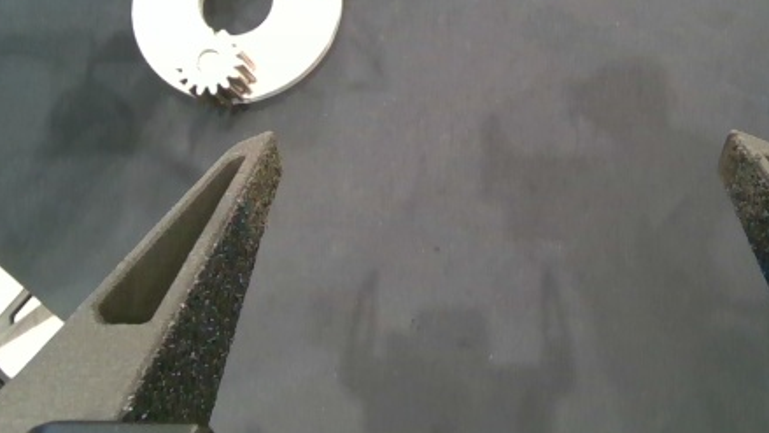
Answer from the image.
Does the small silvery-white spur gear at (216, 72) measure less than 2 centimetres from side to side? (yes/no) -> No
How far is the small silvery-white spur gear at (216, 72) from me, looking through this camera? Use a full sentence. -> The distance between the lens and the small silvery-white spur gear at (216, 72) is 34.9 centimetres.
